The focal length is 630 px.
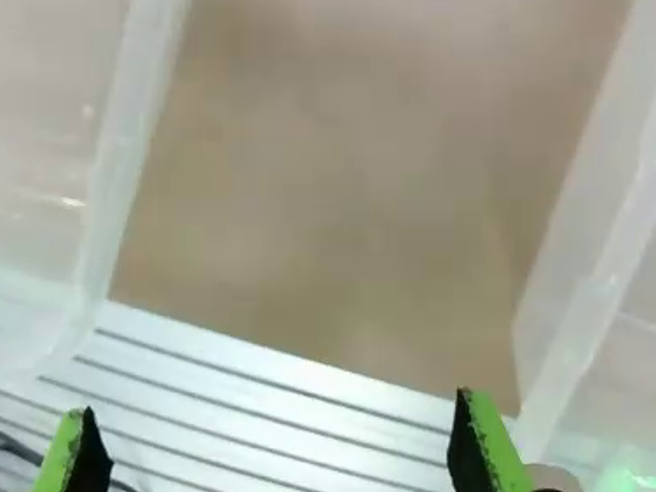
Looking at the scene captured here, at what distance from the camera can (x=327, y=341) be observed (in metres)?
0.27

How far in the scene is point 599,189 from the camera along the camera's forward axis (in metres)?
0.24

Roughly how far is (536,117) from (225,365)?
29.0 centimetres

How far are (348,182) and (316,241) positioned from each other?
2.8 centimetres

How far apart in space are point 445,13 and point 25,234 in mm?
197

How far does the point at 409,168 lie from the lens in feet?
0.79

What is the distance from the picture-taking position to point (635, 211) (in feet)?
0.80

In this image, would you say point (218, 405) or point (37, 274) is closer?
point (37, 274)

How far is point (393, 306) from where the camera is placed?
0.863ft

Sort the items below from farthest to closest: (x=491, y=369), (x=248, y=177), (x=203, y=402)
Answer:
(x=203, y=402) → (x=491, y=369) → (x=248, y=177)

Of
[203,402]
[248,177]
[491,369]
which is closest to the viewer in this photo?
[248,177]

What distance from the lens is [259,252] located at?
0.26 m

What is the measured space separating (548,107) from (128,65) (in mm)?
162

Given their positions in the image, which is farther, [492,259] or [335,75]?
[492,259]

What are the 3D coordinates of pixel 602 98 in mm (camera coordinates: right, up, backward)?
(108, 57, -228)

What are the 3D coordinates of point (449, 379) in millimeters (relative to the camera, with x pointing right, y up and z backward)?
(55, -59, -275)

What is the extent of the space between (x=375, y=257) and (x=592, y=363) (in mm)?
113

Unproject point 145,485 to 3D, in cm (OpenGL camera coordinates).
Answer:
(-14.9, -20.0, -48.7)

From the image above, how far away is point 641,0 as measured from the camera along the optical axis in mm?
213

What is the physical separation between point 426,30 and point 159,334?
29.5 centimetres

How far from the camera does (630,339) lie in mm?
265

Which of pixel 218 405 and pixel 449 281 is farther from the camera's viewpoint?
pixel 218 405

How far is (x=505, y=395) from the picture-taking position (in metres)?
0.28
